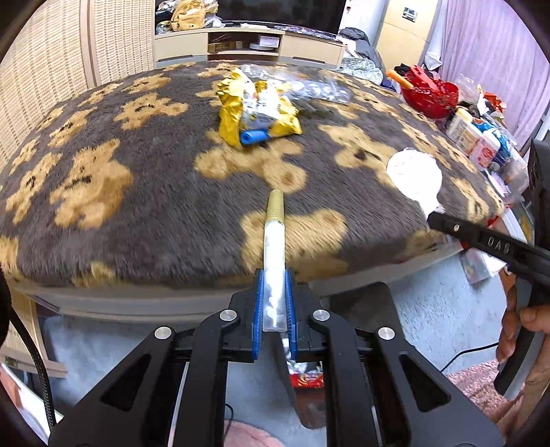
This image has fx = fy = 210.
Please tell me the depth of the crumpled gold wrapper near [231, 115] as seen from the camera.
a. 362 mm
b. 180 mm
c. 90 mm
b.
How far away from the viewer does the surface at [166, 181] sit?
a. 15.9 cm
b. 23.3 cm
a.
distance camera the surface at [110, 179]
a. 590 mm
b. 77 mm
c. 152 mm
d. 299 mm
c.
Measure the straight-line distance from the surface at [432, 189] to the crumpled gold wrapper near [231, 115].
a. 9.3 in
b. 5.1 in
a.
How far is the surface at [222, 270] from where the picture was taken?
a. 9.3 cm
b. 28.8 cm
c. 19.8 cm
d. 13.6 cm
d.
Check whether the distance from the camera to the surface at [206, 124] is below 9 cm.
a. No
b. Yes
a.
